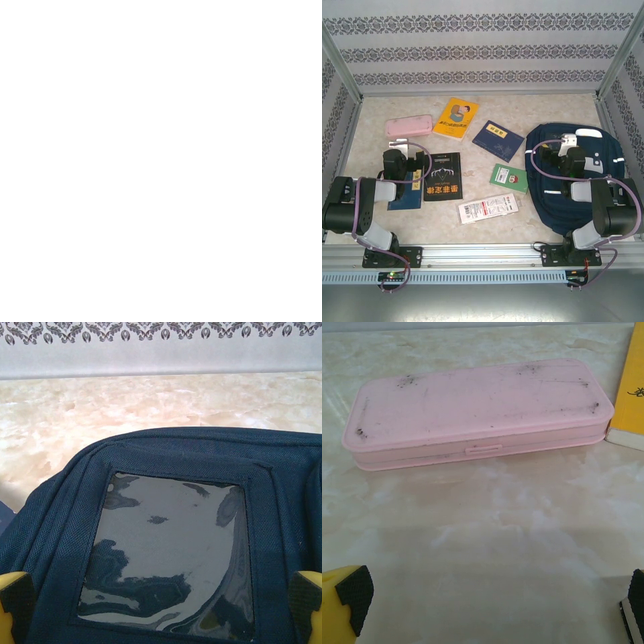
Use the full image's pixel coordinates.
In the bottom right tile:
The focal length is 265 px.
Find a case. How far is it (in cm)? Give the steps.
Position in the image: (476, 413)
Opposite edges: (345, 428), (607, 397)
Size in the image = √((607 − 345)² + (428 − 397)²) = 264 px
Actual size ≈ 19.9 cm
Distance = focal length × actual size ÷ size in the image = 265 × 19.9 ÷ 264 = 20.0 cm
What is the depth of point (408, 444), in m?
0.186
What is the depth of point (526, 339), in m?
0.327
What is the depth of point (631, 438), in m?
0.204
